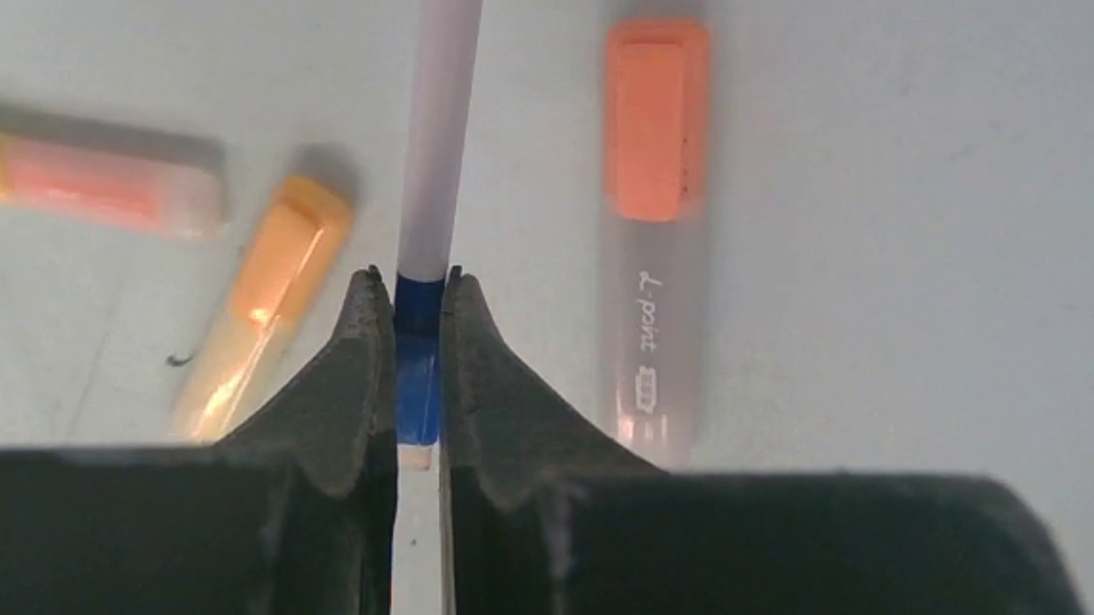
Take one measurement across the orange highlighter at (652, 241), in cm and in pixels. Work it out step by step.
True span ≈ 2.4 cm
Edges: (607, 241), (704, 243)
Span in the image = sqrt((704 - 607)^2 + (243 - 241)^2) = 97 px
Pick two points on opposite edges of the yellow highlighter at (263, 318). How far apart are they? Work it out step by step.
True span ≈ 2.1 cm
Edges: (228, 301), (293, 333)
Span in the image = sqrt((293 - 228)^2 + (333 - 301)^2) = 72 px
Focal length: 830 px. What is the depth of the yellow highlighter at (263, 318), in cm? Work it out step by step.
Distance from the camera = focal length * true span / span in the image = 830 * 2.1 / 72 = 24.2 cm
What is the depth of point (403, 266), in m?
0.134
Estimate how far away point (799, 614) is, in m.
0.030
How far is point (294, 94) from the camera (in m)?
0.233
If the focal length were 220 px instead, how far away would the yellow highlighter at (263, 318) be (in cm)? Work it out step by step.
Distance from the camera = focal length * true span / span in the image = 220 * 2.1 / 72 = 6.4 cm
